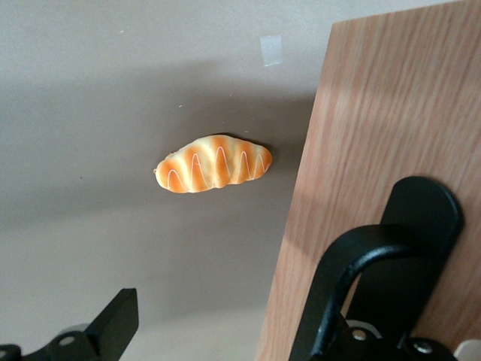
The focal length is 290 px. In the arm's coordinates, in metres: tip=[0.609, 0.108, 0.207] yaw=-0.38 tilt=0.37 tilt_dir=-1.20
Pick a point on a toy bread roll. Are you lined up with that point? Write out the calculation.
Toy bread roll: pixel (212, 163)
Spot straight below the gripper: (189, 168)
Gap right in the picture ≈ 0.025 m
Gap up in the picture ≈ 0.003 m
Picture right, in the arm's axes = (cos(yaw), sin(yaw)) = (cos(-0.38), sin(-0.38)) = (0.929, -0.371)
Picture up, in the arm's axes = (-sin(yaw), cos(yaw)) = (0.371, 0.929)
Move = gap right × picture right + gap up × picture up = 0.025 × (0.929, -0.371) + 0.003 × (0.371, 0.929) = (0.024, -0.006) m
Goal = tip + move = (0.609, 0.108) + (0.024, -0.006) = (0.633, 0.102) m
Length of the move = √(0.024² + (-0.006)²) = 0.025 m
Lined up (within 0.02 m)? 0.025 ≥ 0.02, so no
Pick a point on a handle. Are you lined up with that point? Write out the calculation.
Handle: pixel (361, 264)
Spot straight below the gripper: (189, 168)
Gap right in the picture ≈ 0.044 m
Gap up in the picture ≈ 0.044 m (as if seen from straight overhead; perspective puts the point's pixel below the landing spot)
Picture right, in the arm's axes = (cos(yaw), sin(yaw)) = (cos(-0.38), sin(-0.38)) = (0.929, -0.371)
Picture up, in the arm's axes = (-sin(yaw), cos(yaw)) = (0.371, 0.929)
Move = gap right × picture right + gap up × picture up = 0.044 × (0.929, -0.371) + 0.044 × (0.371, 0.929) = (0.057, 0.025) m
Goal = tip + move = (0.609, 0.108) + (0.057, 0.025) = (0.666, 0.133) m
Length of the move = √(0.057² + 0.025²) = 0.062 m
Lined up (within 0.02 m)? 0.062 ≥ 0.02, so no
